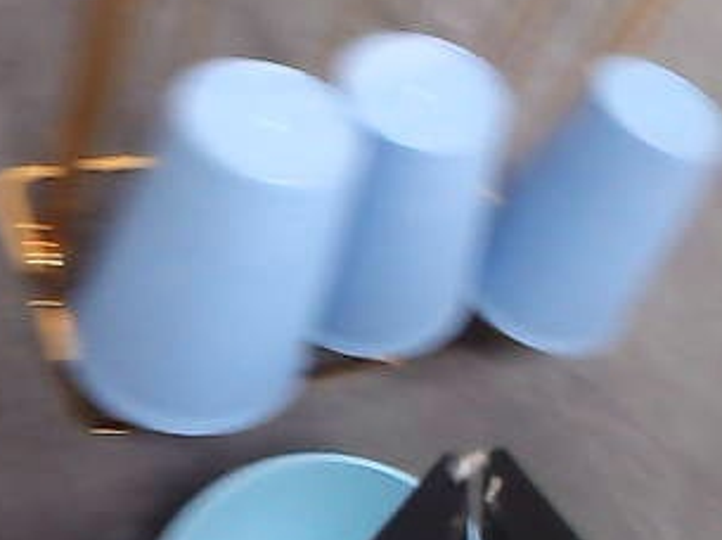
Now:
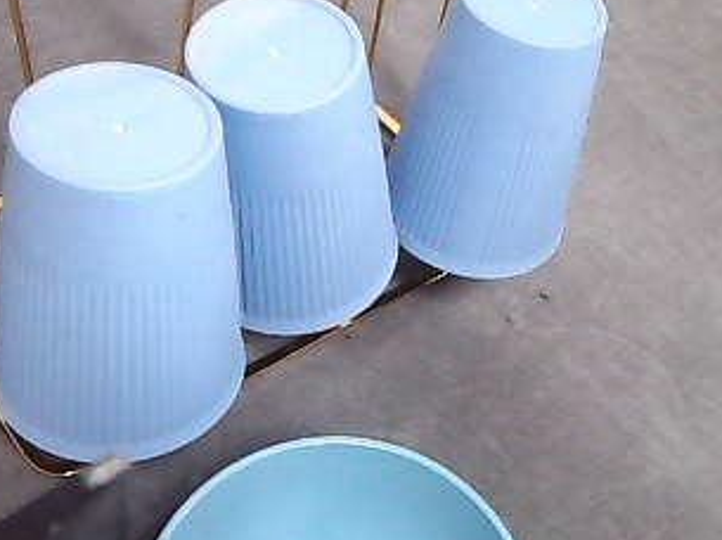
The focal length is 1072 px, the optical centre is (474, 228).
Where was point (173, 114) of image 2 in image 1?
[316, 125]
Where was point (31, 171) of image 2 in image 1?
[183, 141]
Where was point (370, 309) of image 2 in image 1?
[421, 351]
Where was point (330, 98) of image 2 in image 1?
[459, 145]
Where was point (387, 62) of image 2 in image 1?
hidden
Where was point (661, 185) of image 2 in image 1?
[717, 308]
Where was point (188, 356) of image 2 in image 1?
[263, 344]
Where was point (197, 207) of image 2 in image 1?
[315, 211]
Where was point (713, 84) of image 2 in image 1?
out of view
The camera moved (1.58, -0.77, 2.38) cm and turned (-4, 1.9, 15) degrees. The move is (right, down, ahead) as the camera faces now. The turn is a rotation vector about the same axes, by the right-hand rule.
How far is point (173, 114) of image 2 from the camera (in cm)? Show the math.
In image 1: (316, 125)
Lens distortion: small
Corrected for the turn = (316, 125) rotated by (4, -1.9, -15) degrees = (247, 99)
Parallax in x = 247 − 173 = 74 px
Pixels from centre = 247 − 474 = -227 px
Depth = (focal length × move right − pixels from centre × move ahead) ÷ parallax = (1072 × 1.58 − (-227) × 2.38) ÷ 74 = (1693.76 − (-540.26)) ÷ 74 = 2234.02 ÷ 74 = 30.2 cm
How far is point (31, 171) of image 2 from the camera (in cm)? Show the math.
In image 1: (183, 141)
Lens distortion: small
Corrected for the turn = (183, 141) rotated by (4, -1.9, -15) degrees = (120, 149)
Parallax in x = 120 − 31 = 89 px
Pixels from centre = 120 − 474 = -354 px
Depth = (focal length × move right − pixels from centre × move ahead) ÷ parallax = (1072 × 1.58 − (-354) × 2.38) ÷ 89 = (1693.76 − (-842.52)) ÷ 89 = 2536.28 ÷ 89 = 28.5 cm
